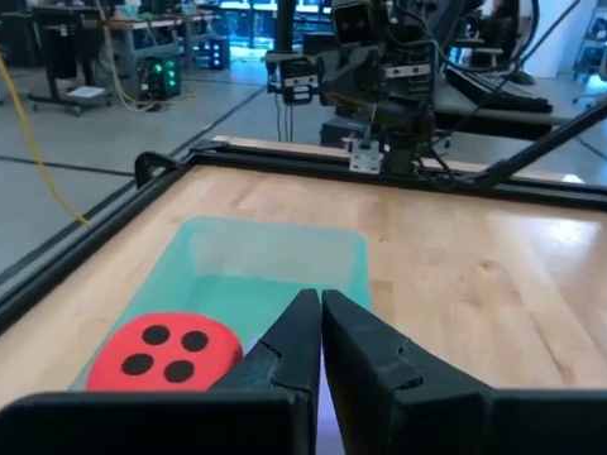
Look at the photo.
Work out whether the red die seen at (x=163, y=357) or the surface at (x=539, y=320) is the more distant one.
The surface at (x=539, y=320), I'd say.
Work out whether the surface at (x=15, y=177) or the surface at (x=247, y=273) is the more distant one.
The surface at (x=15, y=177), I'd say.
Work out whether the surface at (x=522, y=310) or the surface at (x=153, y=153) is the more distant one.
The surface at (x=153, y=153), I'd say.
